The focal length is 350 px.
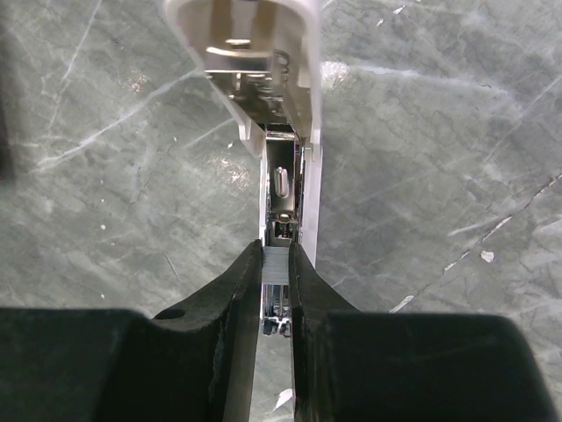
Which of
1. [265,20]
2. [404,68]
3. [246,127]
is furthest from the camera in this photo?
[404,68]

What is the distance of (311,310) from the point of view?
3.08 inches

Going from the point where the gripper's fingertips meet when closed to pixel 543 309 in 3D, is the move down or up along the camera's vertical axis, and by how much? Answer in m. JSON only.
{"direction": "down", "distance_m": 0.033}

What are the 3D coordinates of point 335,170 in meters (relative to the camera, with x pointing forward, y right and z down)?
(0.174, 0.024, -0.020)

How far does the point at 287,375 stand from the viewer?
20.6 cm

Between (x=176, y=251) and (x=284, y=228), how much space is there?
3.10 inches

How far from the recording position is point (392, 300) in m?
0.187

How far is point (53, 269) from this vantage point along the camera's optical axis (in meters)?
0.208

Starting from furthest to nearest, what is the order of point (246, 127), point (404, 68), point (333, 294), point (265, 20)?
point (404, 68)
point (246, 127)
point (333, 294)
point (265, 20)

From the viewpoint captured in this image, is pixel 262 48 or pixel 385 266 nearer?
pixel 262 48

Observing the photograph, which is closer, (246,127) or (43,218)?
(246,127)

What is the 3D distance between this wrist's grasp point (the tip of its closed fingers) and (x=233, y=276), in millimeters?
47

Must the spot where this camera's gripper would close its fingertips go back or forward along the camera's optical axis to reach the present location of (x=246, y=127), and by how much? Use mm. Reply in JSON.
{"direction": "back", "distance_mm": 30}

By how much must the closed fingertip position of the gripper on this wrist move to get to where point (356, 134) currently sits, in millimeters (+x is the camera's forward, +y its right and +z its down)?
(19, 39, -55)

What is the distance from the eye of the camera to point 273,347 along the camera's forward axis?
202mm

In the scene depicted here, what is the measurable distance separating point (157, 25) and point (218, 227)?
105mm

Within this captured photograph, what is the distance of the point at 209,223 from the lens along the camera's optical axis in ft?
0.619

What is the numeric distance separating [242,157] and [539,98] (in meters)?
0.141

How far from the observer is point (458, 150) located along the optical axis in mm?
165

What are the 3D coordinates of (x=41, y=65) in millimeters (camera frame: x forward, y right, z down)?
(179, -128, -75)

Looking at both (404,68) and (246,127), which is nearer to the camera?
(246,127)

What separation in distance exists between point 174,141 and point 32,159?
0.281ft

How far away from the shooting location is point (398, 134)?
16.6 cm

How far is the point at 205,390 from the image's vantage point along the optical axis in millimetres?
60

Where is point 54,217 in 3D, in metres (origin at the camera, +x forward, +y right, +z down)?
(0.199, -0.136, 0.005)
